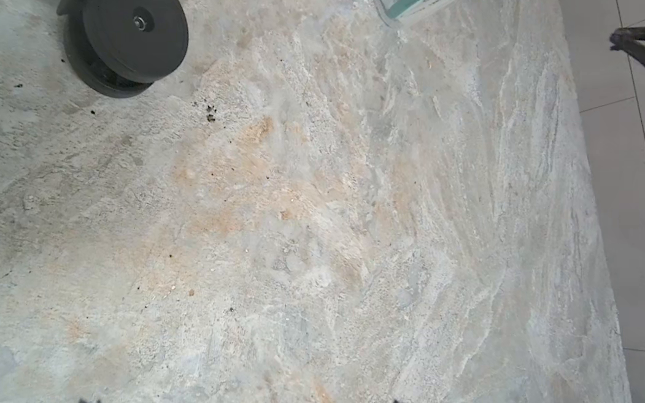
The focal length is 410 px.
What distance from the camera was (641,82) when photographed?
0.663m

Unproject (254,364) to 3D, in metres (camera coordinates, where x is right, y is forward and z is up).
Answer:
(-0.045, 0.264, -0.098)

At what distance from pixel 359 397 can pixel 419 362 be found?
71 millimetres

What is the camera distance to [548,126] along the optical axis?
583 millimetres

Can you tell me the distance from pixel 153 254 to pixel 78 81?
0.102m

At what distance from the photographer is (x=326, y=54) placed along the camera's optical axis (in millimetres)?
343

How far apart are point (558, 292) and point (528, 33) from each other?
306 mm

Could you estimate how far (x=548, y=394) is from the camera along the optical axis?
19.43 inches

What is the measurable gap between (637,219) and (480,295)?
1.213 feet

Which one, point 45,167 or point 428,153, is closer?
point 45,167

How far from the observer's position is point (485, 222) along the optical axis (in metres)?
0.459

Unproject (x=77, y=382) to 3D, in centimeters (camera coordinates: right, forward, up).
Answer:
(-12.6, 19.6, -8.7)

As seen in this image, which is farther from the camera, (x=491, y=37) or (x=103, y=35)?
(x=491, y=37)

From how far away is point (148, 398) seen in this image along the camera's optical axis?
21.8cm

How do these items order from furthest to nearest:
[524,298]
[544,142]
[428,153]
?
[544,142] → [524,298] → [428,153]

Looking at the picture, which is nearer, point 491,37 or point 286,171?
point 286,171

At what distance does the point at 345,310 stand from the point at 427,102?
0.697 feet

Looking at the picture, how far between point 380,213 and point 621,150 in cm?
49.6

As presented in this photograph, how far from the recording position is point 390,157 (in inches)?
14.83

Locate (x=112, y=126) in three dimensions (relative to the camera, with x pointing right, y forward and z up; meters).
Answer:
(-0.124, 0.222, 0.041)

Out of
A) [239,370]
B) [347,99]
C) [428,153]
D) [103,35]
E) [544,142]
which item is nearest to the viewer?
[103,35]

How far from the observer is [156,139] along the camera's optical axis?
9.39 inches

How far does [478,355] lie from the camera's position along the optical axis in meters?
0.420
